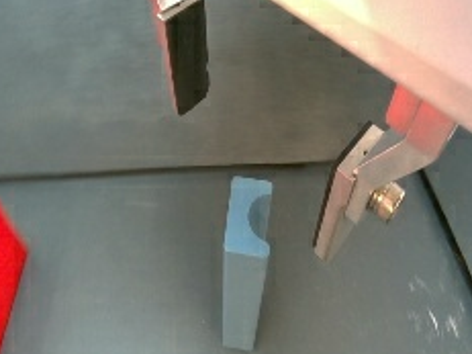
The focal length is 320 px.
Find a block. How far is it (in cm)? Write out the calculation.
Location: (246, 256)
Opposite edges: (223, 262), (266, 265)
Apparent size = √((266 − 223)² + (265 − 262)²) = 43 px
Real size ≈ 2.2 cm
Distance = focal length × real size / apparent size = 320 × 2.2 / 43 = 16.4 cm
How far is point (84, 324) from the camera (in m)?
0.242
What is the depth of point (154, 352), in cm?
23.5
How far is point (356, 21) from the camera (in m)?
0.082
